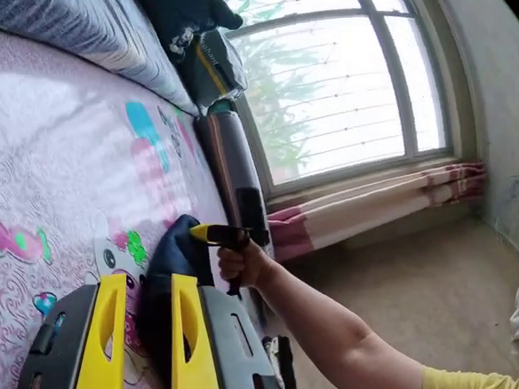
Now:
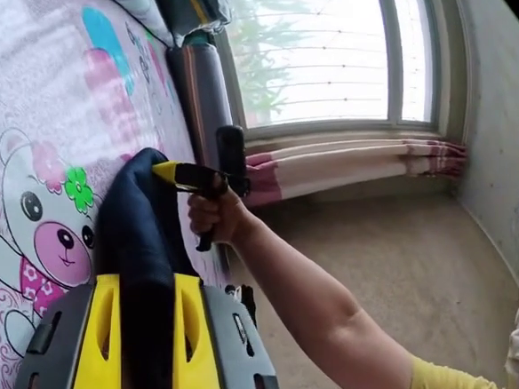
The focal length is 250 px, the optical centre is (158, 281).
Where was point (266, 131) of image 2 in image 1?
[294, 185]
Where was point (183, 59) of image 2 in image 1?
[209, 127]
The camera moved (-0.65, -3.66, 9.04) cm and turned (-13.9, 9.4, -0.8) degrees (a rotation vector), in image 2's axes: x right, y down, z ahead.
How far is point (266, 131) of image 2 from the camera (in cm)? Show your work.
Match in image 1: (294, 185)
Lens distortion: too large to triangulate
Depth ≈ 190.5 cm
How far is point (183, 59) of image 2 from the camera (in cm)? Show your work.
Match in image 1: (209, 127)
Lens distortion: too large to triangulate
Depth ≈ 97.1 cm
